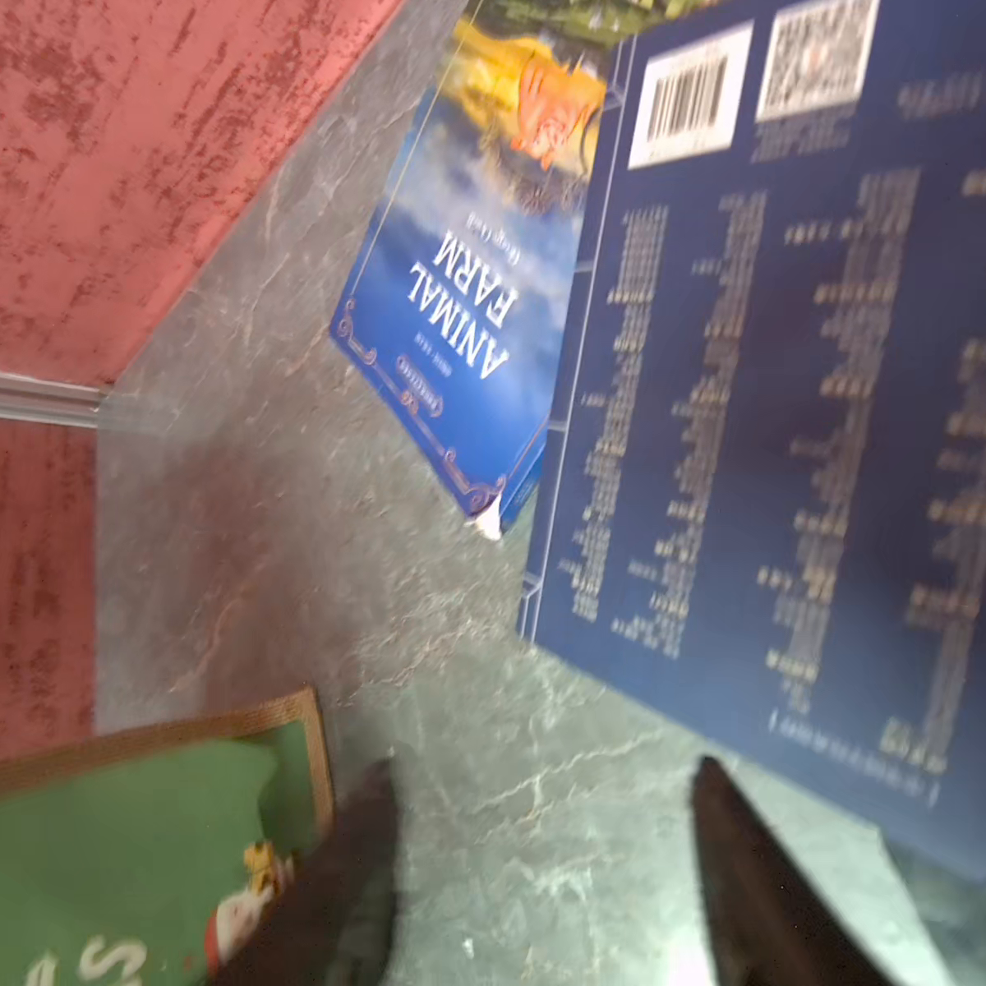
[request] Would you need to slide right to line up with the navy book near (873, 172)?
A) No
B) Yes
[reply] B
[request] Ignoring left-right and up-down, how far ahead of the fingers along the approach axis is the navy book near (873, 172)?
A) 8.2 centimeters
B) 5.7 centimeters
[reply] A
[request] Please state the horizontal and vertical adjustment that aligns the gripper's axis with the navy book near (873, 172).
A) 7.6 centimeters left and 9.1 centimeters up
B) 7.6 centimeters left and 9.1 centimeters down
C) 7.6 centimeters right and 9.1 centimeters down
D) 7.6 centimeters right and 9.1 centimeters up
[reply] D
